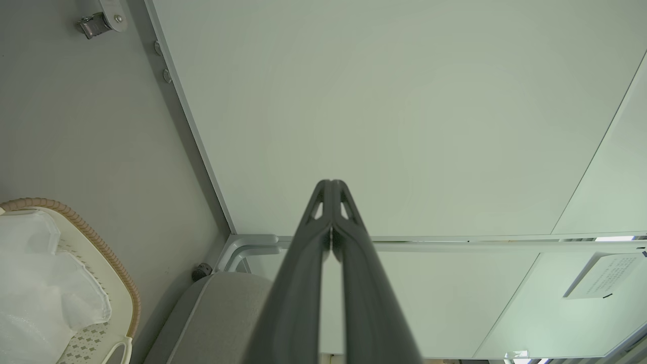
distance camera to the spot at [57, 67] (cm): 40.9
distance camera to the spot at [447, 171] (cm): 70.6
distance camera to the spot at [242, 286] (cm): 67.6
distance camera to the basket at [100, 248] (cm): 35.3
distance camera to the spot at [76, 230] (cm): 32.6
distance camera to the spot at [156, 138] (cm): 65.2
